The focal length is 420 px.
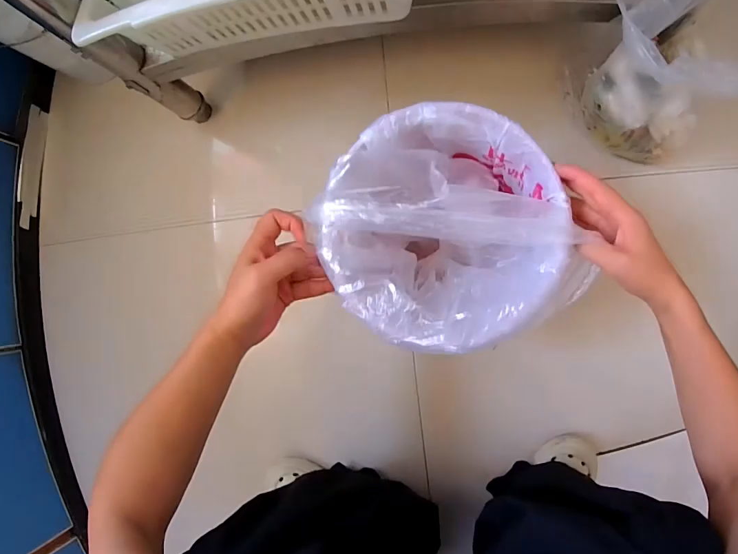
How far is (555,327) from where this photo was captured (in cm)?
54.0

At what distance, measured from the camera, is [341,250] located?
346mm

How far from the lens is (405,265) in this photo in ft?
1.270

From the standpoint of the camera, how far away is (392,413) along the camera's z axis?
632 millimetres

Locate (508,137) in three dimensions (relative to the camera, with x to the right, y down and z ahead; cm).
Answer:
(12.1, -12.0, 34.0)

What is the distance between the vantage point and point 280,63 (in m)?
0.574

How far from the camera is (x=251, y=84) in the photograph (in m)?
0.602

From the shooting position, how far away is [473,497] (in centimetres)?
52.4

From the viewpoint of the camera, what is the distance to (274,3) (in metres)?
0.317

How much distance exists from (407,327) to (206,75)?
0.507 meters

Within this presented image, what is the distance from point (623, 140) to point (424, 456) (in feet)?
1.674

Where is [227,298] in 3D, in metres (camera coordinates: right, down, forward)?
(-0.119, 0.020, 0.342)

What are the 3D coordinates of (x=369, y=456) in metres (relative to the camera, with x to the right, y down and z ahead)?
(-0.005, 0.268, 0.592)

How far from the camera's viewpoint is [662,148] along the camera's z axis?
0.443 meters
